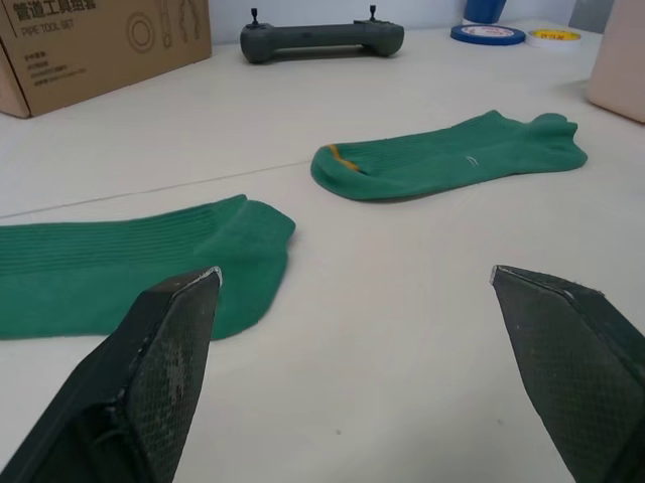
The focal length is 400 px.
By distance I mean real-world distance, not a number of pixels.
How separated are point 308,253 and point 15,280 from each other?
133mm

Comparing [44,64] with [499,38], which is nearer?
[44,64]

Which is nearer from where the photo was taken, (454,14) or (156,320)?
(156,320)

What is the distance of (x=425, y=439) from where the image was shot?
0.123 metres

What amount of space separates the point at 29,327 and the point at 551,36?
29.87 inches

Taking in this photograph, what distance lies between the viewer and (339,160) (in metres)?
0.258

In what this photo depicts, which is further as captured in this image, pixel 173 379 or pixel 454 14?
pixel 454 14

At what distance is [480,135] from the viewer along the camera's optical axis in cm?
31.0

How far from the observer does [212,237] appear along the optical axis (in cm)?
19.8

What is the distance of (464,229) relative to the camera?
0.708ft

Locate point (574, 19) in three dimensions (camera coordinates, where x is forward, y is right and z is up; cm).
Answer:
(82.4, 52.9, 45.9)

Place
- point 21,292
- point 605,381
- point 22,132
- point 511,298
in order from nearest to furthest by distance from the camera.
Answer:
point 605,381, point 511,298, point 21,292, point 22,132

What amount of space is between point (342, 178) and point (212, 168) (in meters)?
0.090

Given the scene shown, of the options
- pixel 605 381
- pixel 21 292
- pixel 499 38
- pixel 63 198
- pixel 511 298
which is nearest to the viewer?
pixel 605 381

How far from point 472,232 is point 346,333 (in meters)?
0.098

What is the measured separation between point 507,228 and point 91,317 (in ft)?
0.672

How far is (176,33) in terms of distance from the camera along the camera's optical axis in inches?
18.41

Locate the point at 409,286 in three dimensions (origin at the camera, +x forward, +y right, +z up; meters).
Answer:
(0.180, 0.040, -0.020)

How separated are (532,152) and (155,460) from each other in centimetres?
30.1

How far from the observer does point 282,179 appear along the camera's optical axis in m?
0.259

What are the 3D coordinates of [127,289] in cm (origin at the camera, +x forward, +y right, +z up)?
(17.3, -8.3, -2.1)

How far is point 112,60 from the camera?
0.405m

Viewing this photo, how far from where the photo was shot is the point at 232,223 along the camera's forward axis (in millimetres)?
203
